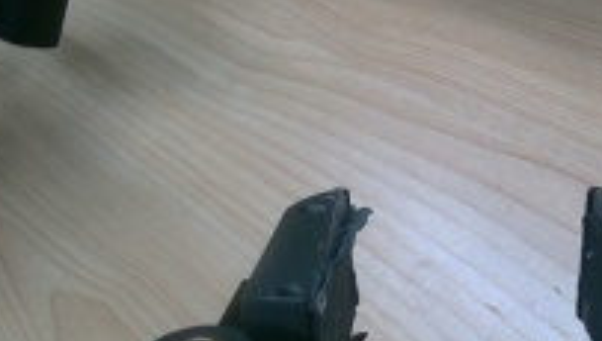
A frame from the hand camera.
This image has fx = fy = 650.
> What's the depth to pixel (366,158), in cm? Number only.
21.4
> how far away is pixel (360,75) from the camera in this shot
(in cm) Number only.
23.9
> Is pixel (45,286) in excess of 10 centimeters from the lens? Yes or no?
yes
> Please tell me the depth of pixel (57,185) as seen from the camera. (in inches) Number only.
10.7
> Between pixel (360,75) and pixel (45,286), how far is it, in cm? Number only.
13.3
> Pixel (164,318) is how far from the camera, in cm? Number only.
21.0
